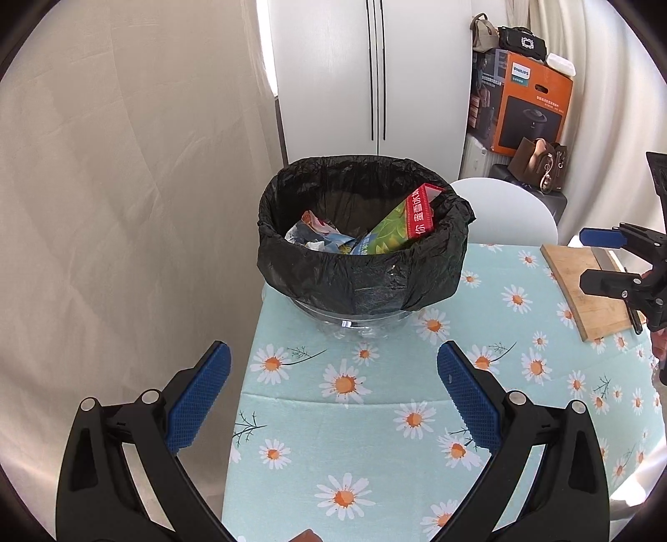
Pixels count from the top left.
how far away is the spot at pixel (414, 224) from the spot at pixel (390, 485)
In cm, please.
30.1
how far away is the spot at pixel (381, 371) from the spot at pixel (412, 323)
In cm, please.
9.1
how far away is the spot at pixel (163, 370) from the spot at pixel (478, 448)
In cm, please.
53.3
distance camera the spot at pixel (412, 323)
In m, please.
0.369
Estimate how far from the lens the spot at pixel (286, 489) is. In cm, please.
21.9
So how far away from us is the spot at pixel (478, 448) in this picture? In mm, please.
229
